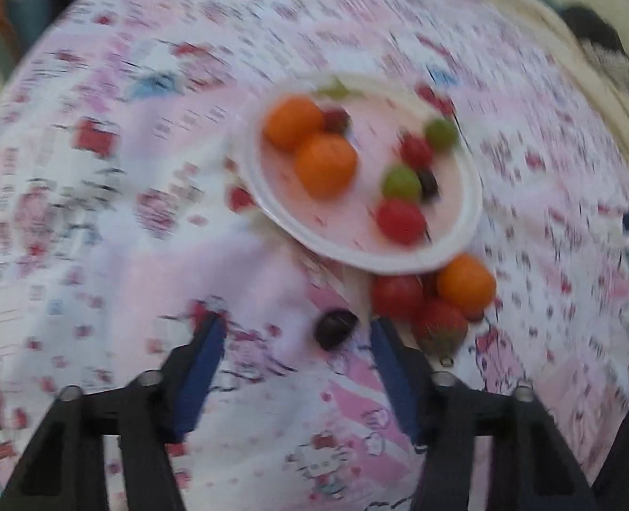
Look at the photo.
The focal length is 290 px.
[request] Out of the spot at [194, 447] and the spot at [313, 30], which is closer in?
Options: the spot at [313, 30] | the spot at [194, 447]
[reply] the spot at [194, 447]
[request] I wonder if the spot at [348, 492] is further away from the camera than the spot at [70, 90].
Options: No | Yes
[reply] No
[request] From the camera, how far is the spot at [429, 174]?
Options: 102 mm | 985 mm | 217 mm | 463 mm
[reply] 217 mm
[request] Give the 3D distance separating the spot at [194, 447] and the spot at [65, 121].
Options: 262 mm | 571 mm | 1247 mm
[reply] 262 mm
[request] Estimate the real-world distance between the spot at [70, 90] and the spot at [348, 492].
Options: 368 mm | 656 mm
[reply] 368 mm
